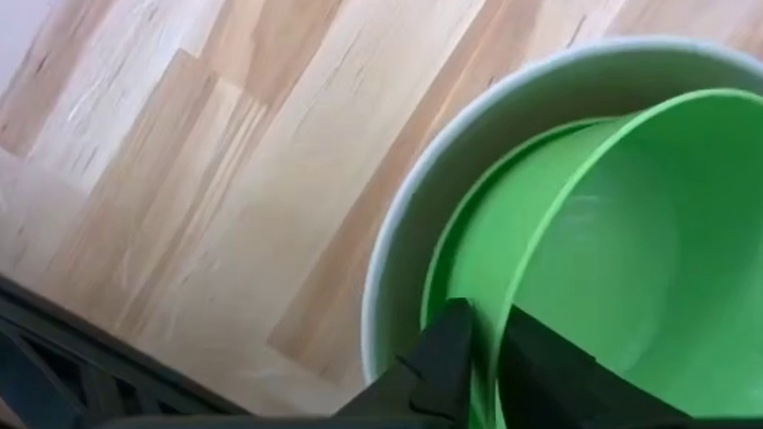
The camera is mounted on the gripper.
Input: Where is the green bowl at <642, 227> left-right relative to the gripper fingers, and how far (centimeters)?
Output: Right 6.0 centimeters.
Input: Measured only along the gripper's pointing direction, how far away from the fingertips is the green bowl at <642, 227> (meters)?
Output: About 0.058 meters.
